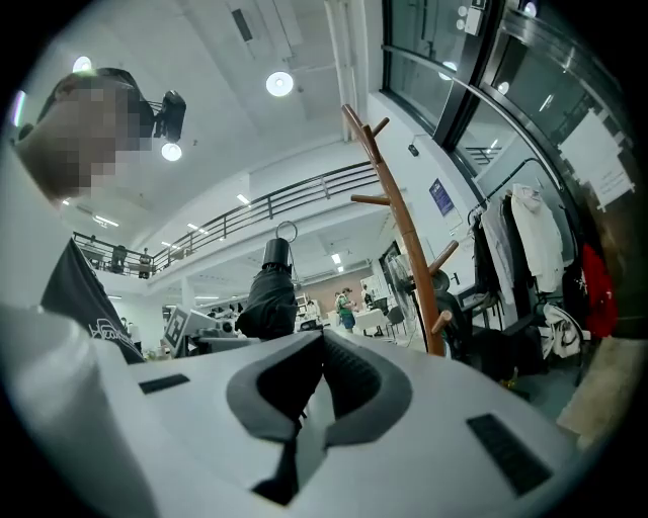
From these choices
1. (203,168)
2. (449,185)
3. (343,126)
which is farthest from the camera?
(203,168)

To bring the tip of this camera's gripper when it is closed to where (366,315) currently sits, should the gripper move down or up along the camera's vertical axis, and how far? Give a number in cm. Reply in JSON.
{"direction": "down", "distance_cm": 145.4}

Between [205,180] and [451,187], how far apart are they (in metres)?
5.70

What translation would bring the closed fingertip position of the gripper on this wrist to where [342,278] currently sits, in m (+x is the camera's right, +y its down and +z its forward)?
(0.651, 0.670, 5.015)

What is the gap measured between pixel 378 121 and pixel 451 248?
11.181ft

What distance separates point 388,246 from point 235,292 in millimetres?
5385

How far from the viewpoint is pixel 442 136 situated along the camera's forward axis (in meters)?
1.34

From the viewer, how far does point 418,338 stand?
2.51m

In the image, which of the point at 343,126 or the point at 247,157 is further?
the point at 247,157

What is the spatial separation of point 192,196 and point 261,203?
299.7 cm

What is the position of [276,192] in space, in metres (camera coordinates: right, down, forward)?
(-1.028, -1.425, 3.138)

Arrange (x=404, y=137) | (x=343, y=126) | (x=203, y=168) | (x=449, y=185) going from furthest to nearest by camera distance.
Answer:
(x=203, y=168), (x=343, y=126), (x=404, y=137), (x=449, y=185)

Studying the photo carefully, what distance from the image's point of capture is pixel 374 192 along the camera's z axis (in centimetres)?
255.7

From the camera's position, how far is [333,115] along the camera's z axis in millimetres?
3166

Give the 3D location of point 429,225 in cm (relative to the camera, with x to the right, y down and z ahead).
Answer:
(168.0, -51.3, 211.6)

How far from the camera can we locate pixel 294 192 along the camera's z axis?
3069mm

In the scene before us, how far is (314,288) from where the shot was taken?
16.924ft

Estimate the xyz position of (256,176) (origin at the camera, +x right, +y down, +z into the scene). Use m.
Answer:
(-1.766, -2.137, 3.574)

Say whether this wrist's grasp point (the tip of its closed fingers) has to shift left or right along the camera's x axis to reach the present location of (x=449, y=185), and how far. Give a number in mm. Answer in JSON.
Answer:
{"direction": "right", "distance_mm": 1511}

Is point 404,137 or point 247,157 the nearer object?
point 404,137

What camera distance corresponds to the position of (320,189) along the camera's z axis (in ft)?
9.90

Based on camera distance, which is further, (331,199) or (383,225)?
(383,225)

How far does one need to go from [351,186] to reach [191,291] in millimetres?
4439

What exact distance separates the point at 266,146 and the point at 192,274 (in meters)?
3.75

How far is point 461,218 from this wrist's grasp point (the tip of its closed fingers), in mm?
2150

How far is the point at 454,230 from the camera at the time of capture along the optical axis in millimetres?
1598

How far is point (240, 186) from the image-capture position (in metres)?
4.07
